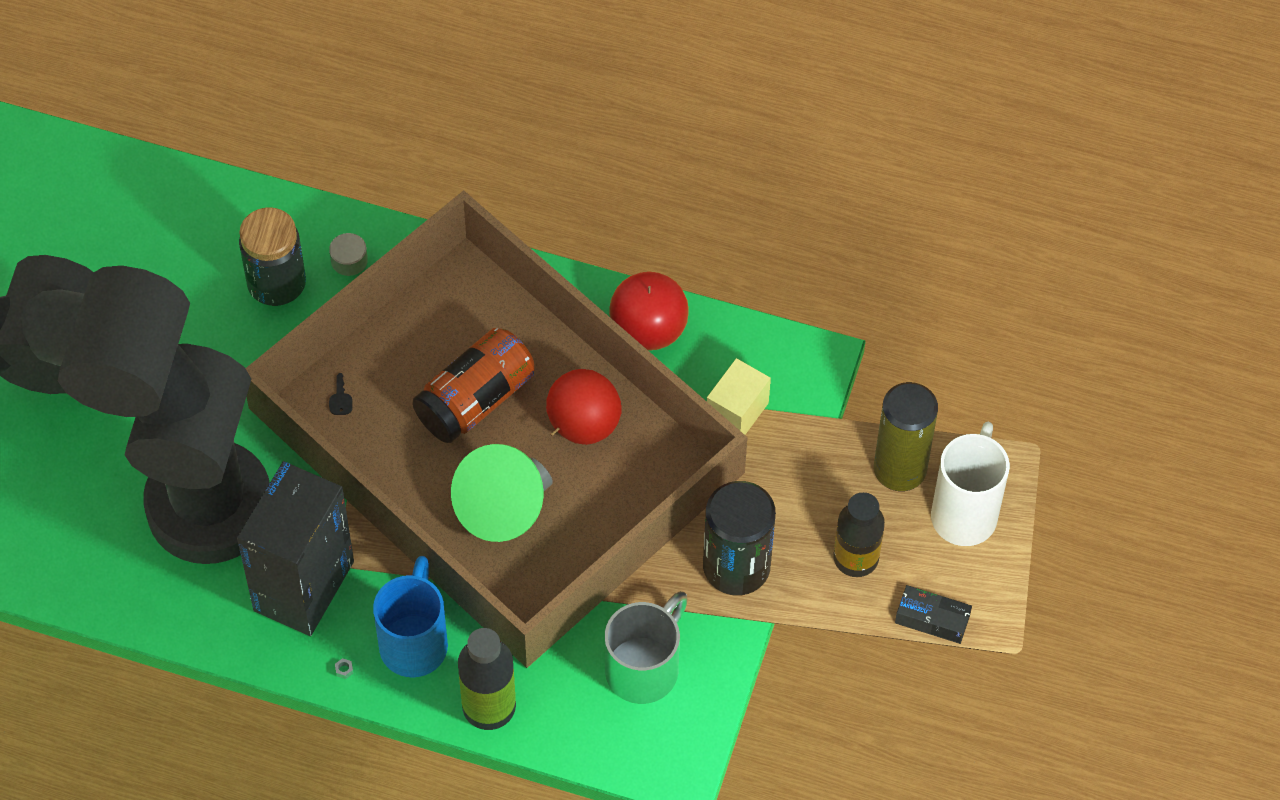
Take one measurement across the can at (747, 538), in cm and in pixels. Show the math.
Physical size ≈ 6.4 cm
Edges: (704, 534), (772, 541)
Size in the image = √((772 - 704)² + (541 - 534)²) = 68 px
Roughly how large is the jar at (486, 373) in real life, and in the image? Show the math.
Physical size ≈ 12.6 cm
Edges: (425, 426), (522, 343)
Size in the image = √((522 - 425)² + (426 - 343)²) = 128 px
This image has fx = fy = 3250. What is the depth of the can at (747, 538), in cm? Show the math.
Depth = focal length × physical size / size in the image = 3250 × 6.4 / 68 = 305.9 cm
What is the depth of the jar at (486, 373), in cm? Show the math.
Depth = focal length × physical size / size in the image = 3250 × 12.6 / 128 = 319.9 cm
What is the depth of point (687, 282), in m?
4.366
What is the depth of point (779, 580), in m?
3.158
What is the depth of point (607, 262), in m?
4.380
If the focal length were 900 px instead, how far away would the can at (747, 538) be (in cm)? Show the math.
Depth = focal length × physical size / size in the image = 900 × 6.4 / 68 = 84.7 cm
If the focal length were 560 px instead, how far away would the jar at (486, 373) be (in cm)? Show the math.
Depth = focal length × physical size / size in the image = 560 × 12.6 / 128 = 55.1 cm
